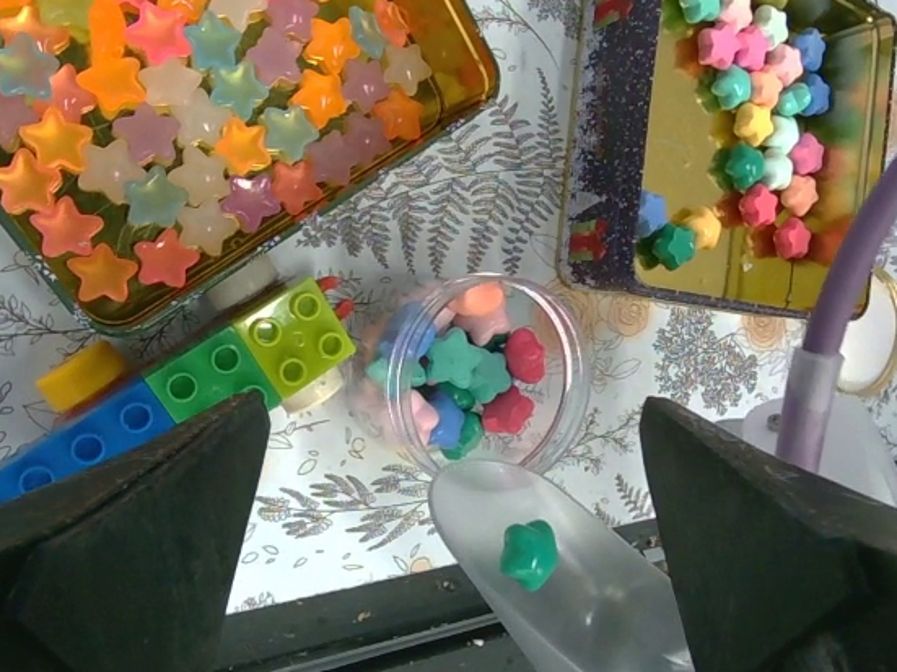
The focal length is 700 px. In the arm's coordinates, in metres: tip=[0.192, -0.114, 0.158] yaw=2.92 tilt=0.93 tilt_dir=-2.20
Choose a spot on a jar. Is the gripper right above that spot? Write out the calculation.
Jar: pixel (380, 396)
Spot straight below the gripper: (308, 365)
Gap right in the picture ≈ 0.032 m
Gap up in the picture ≈ -0.014 m
Picture right, in the arm's axes = (cos(yaw), sin(yaw)) = (cos(2.92), sin(2.92)) = (-0.976, 0.220)
Picture up, in the arm's axes = (-sin(yaw), cos(yaw)) = (-0.220, -0.976)
Move = gap right × picture right + gap up × picture up = 0.032 × (-0.976, 0.220) + (-0.014) × (-0.220, -0.976) = (-0.028, 0.021) m
Target = tip + move = (0.192, -0.114) + (-0.028, 0.021) = (0.164, -0.093) m
Distance to move = √((-0.028)² + 0.021²) = 0.035 m
Lined up (within 0.02 m)? 0.035 ≥ 0.02, so no
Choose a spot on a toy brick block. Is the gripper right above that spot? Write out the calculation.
Toy brick block: pixel (212, 371)
Spot straight below the gripper: (308, 365)
Gap right in the picture ≈ -0.032 m
Gap up in the picture ≈ 0.000 m
Picture right, in the arm's axes = (cos(yaw), sin(yaw)) = (cos(2.92), sin(2.92)) = (-0.976, 0.220)
Picture up, in the arm's axes = (-sin(yaw), cos(yaw)) = (-0.220, -0.976)
Move = gap right × picture right + gap up × picture up = -0.032 × (-0.976, 0.220) + 0.000 × (-0.220, -0.976) = (0.031, -0.007) m
Target = tip + move = (0.192, -0.114) + (0.031, -0.007) = (0.223, -0.121) m
Distance to move = √(0.031² + (-0.007)²) = 0.032 m
Lined up (within 0.02 m)? 0.032 ≥ 0.02, so no
